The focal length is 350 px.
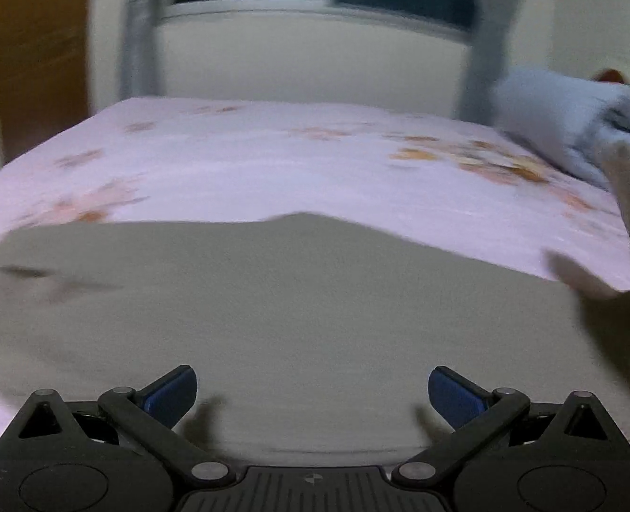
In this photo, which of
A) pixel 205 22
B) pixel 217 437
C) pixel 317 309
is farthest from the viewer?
pixel 205 22

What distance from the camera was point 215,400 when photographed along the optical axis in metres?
0.183

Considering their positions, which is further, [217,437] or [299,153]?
[299,153]

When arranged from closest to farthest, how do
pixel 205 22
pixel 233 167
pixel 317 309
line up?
pixel 317 309 < pixel 233 167 < pixel 205 22

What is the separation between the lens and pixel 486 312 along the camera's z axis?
0.267 meters

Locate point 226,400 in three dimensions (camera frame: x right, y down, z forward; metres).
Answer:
(-0.050, 0.080, 0.184)

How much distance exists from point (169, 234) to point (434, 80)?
167.9 cm

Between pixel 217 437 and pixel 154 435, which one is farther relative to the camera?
pixel 217 437

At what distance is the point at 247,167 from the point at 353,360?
38.1cm

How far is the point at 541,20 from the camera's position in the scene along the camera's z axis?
1303 mm

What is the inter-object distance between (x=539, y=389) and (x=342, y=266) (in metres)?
0.185

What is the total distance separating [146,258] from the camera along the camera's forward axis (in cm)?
28.7

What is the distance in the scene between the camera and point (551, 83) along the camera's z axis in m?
0.806

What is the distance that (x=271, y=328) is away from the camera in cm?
23.5

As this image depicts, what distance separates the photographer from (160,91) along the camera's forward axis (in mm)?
1496

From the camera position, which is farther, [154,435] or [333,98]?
[333,98]

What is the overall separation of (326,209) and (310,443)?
28.6cm

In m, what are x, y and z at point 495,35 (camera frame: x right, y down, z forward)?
(0.869, -1.099, 1.327)

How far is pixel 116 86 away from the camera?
146.4 cm

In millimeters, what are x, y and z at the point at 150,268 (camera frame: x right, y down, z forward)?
(-138, 9, 277)

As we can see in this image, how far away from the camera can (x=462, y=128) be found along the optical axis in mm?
1001

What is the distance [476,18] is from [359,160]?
1.501 m

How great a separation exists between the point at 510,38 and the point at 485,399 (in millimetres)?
2008
